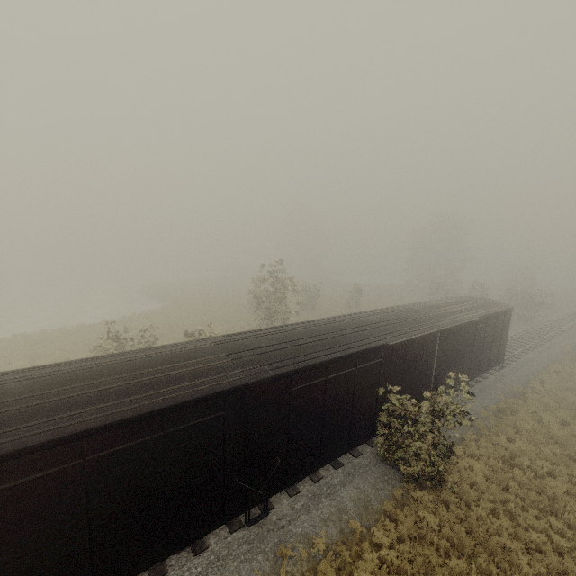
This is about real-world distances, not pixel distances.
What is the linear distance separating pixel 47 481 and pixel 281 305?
63.0ft

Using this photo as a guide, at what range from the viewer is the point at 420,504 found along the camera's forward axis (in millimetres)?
9586

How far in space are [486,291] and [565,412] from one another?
2467cm

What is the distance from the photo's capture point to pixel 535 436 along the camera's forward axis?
1350 centimetres

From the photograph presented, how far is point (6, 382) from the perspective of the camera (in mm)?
5898

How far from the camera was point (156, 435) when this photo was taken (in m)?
5.77

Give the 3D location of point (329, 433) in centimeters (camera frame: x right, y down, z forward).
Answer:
(132, 459, 909)

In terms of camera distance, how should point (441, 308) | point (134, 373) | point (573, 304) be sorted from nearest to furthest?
point (134, 373) → point (441, 308) → point (573, 304)

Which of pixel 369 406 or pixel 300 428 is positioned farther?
pixel 369 406

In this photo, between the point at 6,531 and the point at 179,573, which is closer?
the point at 6,531

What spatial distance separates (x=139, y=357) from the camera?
737cm

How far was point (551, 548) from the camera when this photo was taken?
8.37 meters

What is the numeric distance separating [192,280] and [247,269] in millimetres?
24309

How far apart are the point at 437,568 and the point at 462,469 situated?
4494mm

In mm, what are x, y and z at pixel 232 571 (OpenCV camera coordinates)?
(-1402, 7194, 7297)

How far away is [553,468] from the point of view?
1163 cm

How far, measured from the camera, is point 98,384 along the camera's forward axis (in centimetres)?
607

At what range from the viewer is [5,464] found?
4.46 m

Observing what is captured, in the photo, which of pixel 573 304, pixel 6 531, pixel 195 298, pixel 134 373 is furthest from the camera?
pixel 573 304

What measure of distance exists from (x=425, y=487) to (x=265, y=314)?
1542cm

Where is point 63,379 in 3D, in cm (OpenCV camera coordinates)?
(-479, 195, 615)
